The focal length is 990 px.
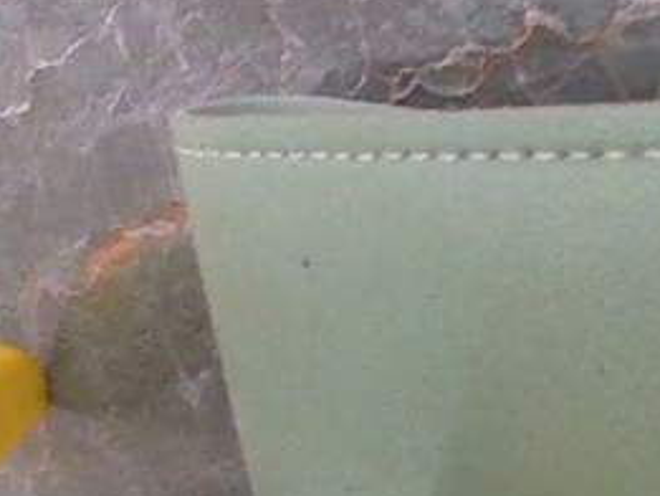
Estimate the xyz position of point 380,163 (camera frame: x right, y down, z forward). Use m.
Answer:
(0.004, -0.007, 0.082)

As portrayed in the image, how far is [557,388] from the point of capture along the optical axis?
2.98 inches

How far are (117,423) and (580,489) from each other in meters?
0.116

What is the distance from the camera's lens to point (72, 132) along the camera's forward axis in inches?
6.24

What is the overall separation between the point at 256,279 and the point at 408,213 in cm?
2.5

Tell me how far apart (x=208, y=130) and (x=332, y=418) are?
3.1 cm

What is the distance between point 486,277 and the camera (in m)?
0.077

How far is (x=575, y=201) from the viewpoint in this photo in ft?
0.227

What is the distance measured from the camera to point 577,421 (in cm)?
7.5

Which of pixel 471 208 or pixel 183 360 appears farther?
pixel 183 360

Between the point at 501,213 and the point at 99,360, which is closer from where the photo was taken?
the point at 501,213

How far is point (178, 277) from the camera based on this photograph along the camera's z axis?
0.149 metres

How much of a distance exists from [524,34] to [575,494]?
4.2cm

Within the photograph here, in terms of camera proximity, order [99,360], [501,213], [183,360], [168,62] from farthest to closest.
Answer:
[99,360]
[183,360]
[168,62]
[501,213]

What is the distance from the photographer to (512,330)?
0.077m

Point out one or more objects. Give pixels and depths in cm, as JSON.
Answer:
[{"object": "card holder", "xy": [532, 345], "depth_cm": 7.6}]

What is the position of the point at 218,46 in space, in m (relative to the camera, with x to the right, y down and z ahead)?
(-0.014, -0.025, 0.125)

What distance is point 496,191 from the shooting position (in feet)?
0.242
